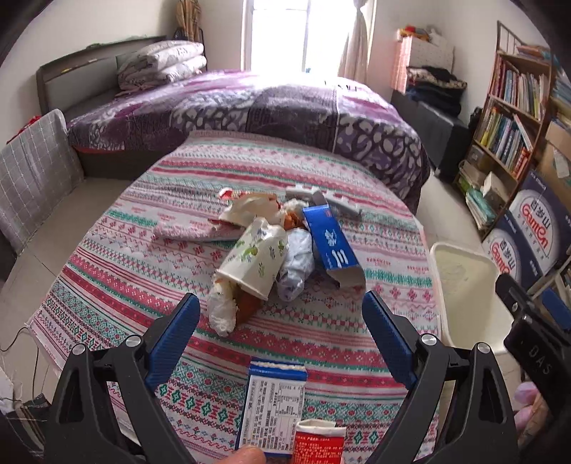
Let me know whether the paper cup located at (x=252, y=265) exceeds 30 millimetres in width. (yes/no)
yes
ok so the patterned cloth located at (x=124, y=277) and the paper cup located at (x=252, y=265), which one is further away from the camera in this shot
the patterned cloth
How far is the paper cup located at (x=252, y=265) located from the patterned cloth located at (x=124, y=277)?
~204 millimetres
